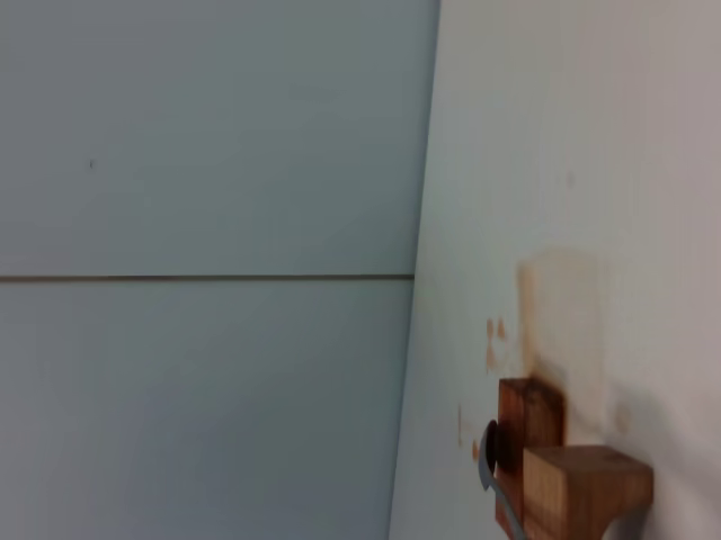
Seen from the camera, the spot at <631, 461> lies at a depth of 22 cm.
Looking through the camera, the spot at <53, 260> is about 48 cm away.
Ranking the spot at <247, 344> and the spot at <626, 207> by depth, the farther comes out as the spot at <247, 344>.
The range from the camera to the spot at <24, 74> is 45 cm.
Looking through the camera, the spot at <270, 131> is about 48 cm away.
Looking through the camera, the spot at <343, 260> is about 52 cm away.
